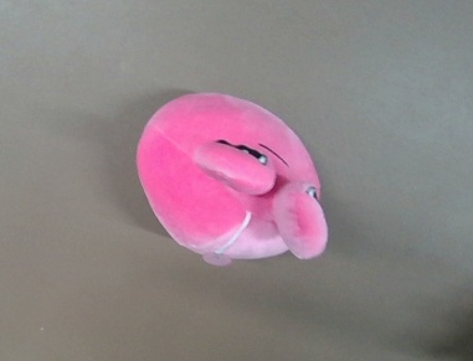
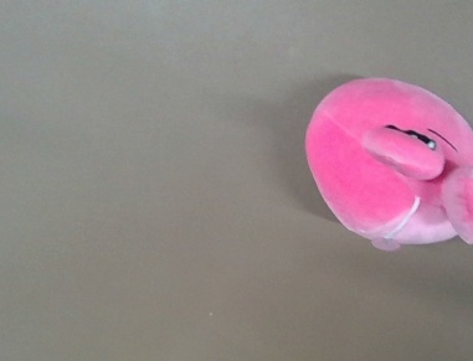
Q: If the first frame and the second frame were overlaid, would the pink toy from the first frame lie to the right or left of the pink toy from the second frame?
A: left
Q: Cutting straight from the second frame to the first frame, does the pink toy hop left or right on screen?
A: left
